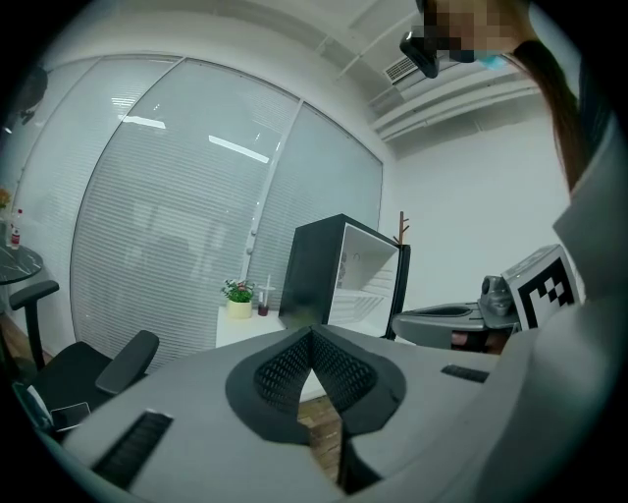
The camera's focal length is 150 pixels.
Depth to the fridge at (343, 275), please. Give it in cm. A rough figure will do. Around 74 cm
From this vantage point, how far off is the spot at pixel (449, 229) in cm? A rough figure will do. Around 102 cm
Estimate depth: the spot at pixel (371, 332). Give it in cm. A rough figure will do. Around 60 cm
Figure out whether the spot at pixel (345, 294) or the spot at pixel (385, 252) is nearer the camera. The spot at pixel (345, 294)
